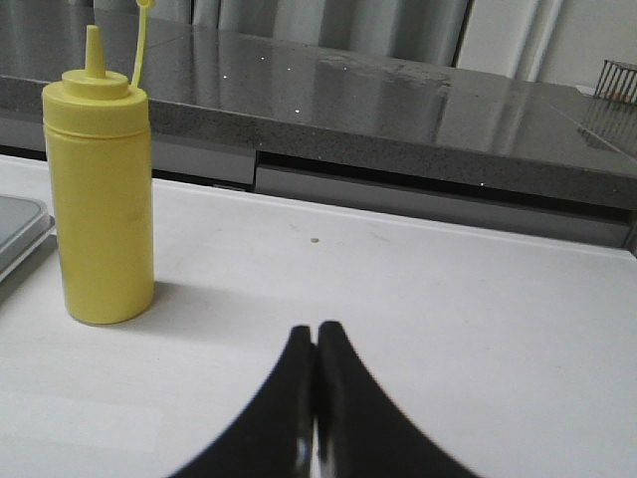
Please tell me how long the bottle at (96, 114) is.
Around 19.8cm long.
